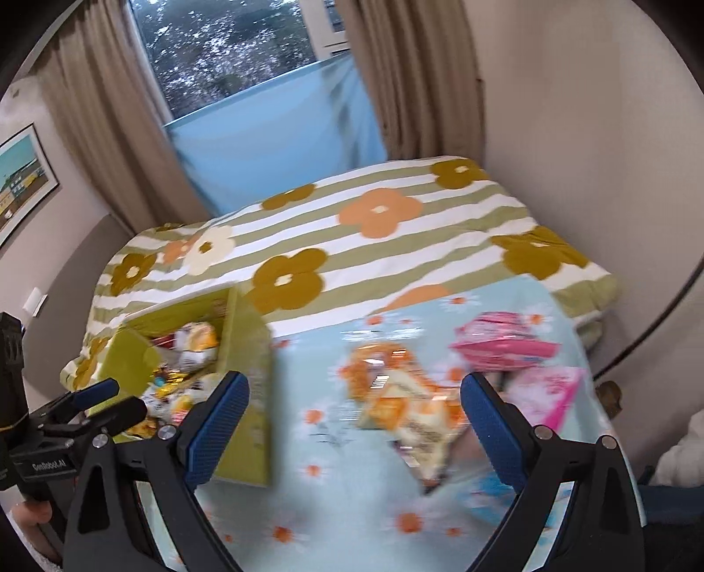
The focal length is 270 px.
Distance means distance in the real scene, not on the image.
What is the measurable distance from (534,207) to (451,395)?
107.2 centimetres

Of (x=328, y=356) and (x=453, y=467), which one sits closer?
(x=453, y=467)

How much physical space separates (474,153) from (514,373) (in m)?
1.39

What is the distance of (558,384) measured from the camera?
20.5 cm

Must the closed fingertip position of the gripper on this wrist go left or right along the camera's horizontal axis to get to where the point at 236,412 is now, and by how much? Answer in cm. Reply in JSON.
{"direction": "left", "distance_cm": 4.9}

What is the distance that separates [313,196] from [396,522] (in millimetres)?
1093

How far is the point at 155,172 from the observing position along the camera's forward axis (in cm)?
110.4

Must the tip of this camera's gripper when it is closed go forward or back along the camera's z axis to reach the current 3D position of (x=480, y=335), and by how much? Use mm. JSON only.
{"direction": "forward", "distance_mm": 131}

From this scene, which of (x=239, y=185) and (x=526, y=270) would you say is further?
(x=239, y=185)

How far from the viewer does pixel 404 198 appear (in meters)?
0.92

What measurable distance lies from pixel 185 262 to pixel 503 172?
1535 millimetres

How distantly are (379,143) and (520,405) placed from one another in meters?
1.45

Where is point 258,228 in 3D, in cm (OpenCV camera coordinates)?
(-37.4, -29.1, 102.3)

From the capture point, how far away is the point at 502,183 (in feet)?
3.59

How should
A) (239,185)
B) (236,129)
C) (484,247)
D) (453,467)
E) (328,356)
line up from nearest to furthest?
1. (453,467)
2. (328,356)
3. (484,247)
4. (236,129)
5. (239,185)

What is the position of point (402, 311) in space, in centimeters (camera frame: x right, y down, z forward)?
(7.8, 1.7, 41.4)

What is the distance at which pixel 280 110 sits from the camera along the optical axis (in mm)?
1117

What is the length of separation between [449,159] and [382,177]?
33.0 cm

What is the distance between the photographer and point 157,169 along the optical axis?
1099 mm

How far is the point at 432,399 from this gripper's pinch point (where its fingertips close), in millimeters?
138

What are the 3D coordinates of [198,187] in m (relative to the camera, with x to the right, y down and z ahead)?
(-0.918, -0.678, 1.336)

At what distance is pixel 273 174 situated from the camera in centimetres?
136.8

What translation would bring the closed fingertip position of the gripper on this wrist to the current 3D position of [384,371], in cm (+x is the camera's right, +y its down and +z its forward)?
(3.8, 4.6, 18.0)

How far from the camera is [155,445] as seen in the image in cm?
6.1

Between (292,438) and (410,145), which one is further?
(410,145)

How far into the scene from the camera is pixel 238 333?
30.8cm

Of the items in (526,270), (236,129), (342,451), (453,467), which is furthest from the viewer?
(236,129)
